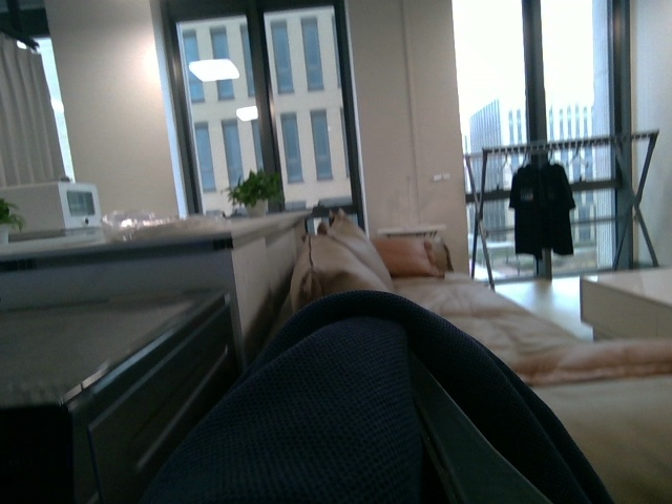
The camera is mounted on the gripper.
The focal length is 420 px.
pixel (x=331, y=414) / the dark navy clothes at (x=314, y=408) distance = 3 mm
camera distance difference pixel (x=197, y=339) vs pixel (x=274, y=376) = 576 mm
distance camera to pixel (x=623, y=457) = 410 mm
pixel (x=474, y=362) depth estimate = 90 mm
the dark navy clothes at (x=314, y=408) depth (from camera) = 68 mm
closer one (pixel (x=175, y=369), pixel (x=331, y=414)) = pixel (x=331, y=414)
